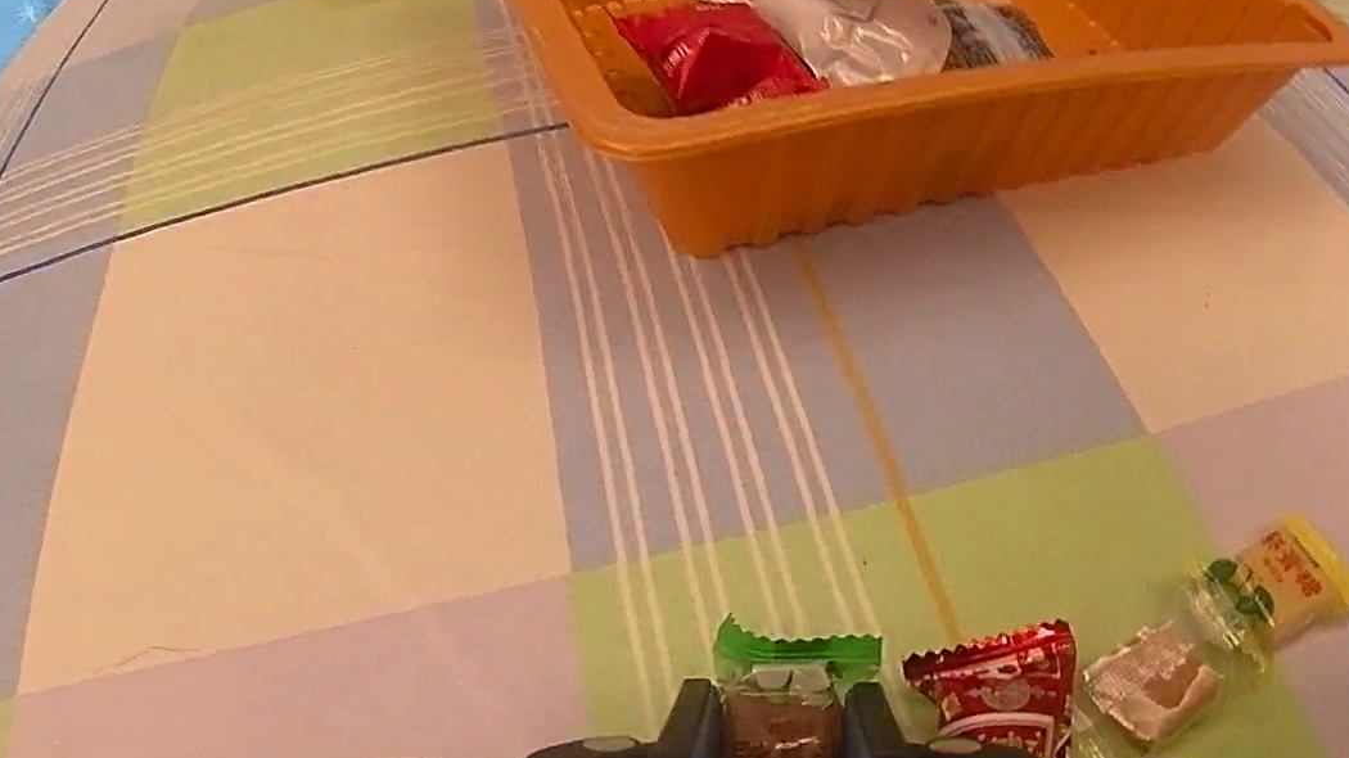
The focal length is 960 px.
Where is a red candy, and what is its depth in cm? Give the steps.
Pixel: (1007, 686)
Edge pixels: (924, 694), (1070, 701)
Apparent size = sqrt((1070 - 924)^2 + (701 - 694)^2) = 146 px
Actual size ≈ 2.8 cm
Distance = focal length * actual size / apparent size = 960 * 2.8 / 146 = 18.4 cm
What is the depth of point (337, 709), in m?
0.182
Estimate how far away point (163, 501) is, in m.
0.209
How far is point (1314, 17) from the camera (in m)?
0.280
